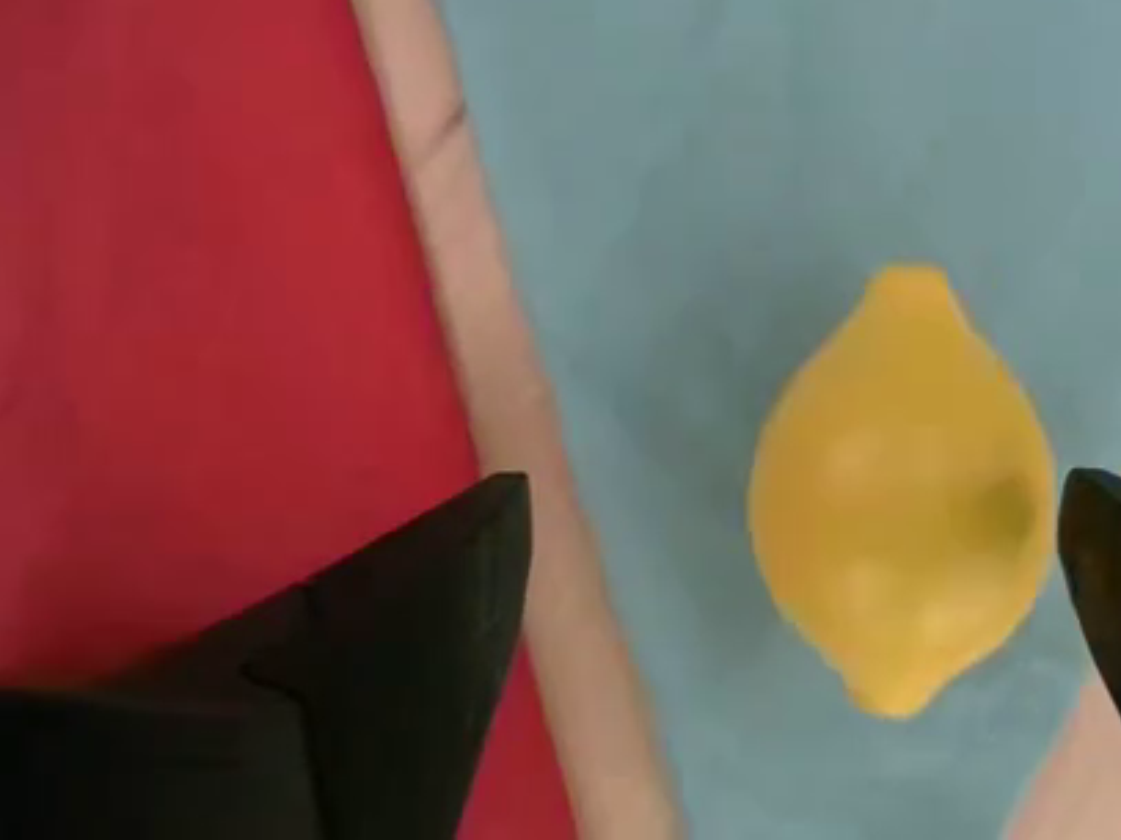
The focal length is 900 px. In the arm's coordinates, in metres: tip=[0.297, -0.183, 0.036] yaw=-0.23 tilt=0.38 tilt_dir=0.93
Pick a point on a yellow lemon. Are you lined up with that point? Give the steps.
Yellow lemon: at (896, 488)
Going straight down, the gripper lands at: (749, 493)
Error right in the picture: about 0.017 m
Error up in the picture: about 0.001 m
Picture right, in the arm's axes = (cos(yaw), sin(yaw)) = (cos(-0.23), sin(-0.23)) = (0.974, -0.228)
Picture up, in the arm's axes = (-sin(yaw), cos(yaw)) = (0.228, 0.974)
Move = error right * picture right + error up * picture up = 0.017 * (0.974, -0.228) + 0.001 * (0.228, 0.974) = (0.017, -0.003) m
New position = tip + move = (0.297, -0.183) + (0.017, -0.003) = (0.314, -0.186) m
Distance to move = sqrt(0.017^2 + (-0.003)^2) = 0.017 m
Lined up (within 0.02 m)? 0.017 < 0.02, so yes
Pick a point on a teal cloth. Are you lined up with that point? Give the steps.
Teal cloth: at (711, 97)
Going straight down, the gripper lands at: (749, 493)
Error right in the picture: about -0.002 m
Error up in the picture: about 0.060 m
Picture right, in the arm's axes = (cos(yaw), sin(yaw)) = (cos(-0.23), sin(-0.23)) = (0.974, -0.228)
Picture up, in the arm's axes = (-sin(yaw), cos(yaw)) = (0.228, 0.974)
Move = error right * picture right + error up * picture up = -0.002 * (0.974, -0.228) + 0.060 * (0.228, 0.974) = (0.012, 0.059) m
New position = tip + move = (0.297, -0.183) + (0.012, 0.059) = (0.309, -0.124) m
Distance to move = sqrt(0.012^2 + 0.059^2) = 0.060 m
Lined up (within 0.02 m)? 0.060 >= 0.02, so no
